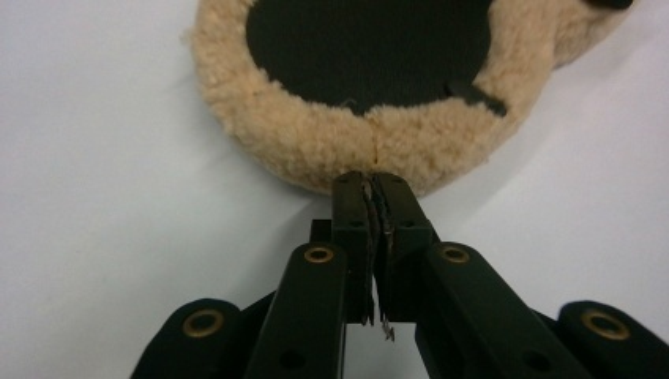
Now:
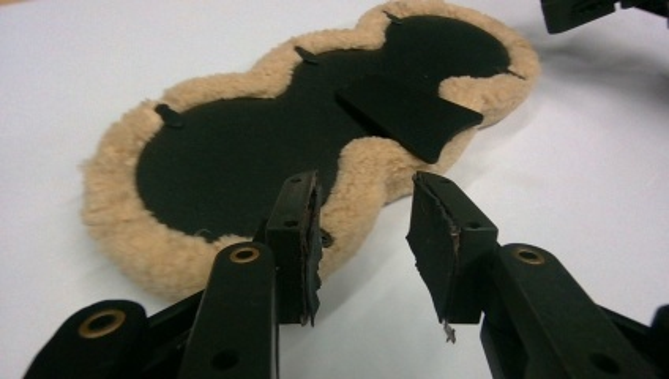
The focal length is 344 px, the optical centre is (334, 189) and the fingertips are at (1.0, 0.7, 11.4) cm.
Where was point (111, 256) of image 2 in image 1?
[248, 134]
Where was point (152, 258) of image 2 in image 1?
[299, 133]
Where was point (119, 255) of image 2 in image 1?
[258, 131]
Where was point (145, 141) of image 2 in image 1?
[249, 6]
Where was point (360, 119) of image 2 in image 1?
out of view
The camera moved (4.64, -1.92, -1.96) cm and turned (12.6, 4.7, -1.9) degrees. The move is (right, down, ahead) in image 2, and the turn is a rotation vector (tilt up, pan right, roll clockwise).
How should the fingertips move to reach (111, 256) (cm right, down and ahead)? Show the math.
In image 1: (248, 134)
Lens distortion: small
Corrected for the turn = (248, 134) rotated by (-12.6, -4.7, 1.9) degrees = (219, 206)
Disparity in x = 219 - 111 = 108 px
Pixels from centre = 219 - 334 = -115 px
Depth = (focal length * move right - pixels from centre * move ahead) / disparity = (344 * 4.64 - (-115) * (-1.96)) / 108 = (1596.16 - 225.4) / 108 = 1370.76 / 108 = 12.7 cm
Right of the camera = (x - centre x) * depth / focal length = (111 - 334) * 12.7 / 344 = -8.2 cm
Down from the camera = (y - centre y) * depth / focal length = (256 - 189) * 12.7 / 344 = 2.5 cm
From the fingertips = (right, down, depth) - fingertips = (-8.2, 2.5, 12.7) - (1.0, 0.7, 11.4) = (-9.2, 1.8, 1.3) cm
Between the fingers? no
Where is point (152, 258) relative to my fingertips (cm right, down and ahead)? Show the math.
In image 1: (299, 133)
Lens distortion: small
Corrected for the turn = (299, 133) rotated by (-12.6, -4.7, 1.9) degrees = (271, 207)
Disparity in x = 271 - 152 = 119 px
Pixels from centre = 271 - 334 = -63 px
Depth = (focal length * move right - pixels from centre * move ahead) / disparity = (344 * 4.64 - (-63) * (-1.96)) / 119 = (1596.16 - 123.48) / 119 = 1472.68 / 119 = 12.4 cm
Right of the camera = (x - centre x) * depth / focal length = (152 - 334) * 12.4 / 344 = -6.6 cm
Down from the camera = (y - centre y) * depth / focal length = (258 - 189) * 12.4 / 344 = 2.5 cm
From the fingertips = (right, down, depth) - fingertips = (-6.6, 2.5, 12.4) - (1.0, 0.7, 11.4) = (-7.6, 1.8, 1.0) cm
Between the fingers? no
